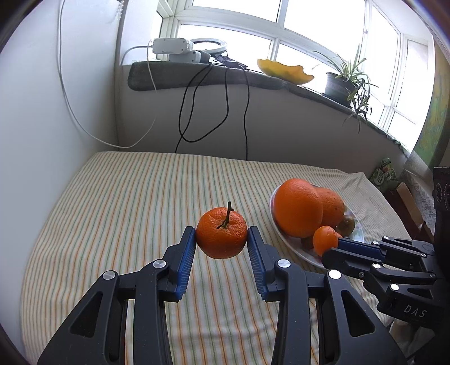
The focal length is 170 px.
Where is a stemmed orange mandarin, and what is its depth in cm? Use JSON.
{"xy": [221, 236], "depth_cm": 10.6}
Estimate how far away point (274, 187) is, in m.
0.322
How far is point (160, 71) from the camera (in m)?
0.353
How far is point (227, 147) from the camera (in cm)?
50.8
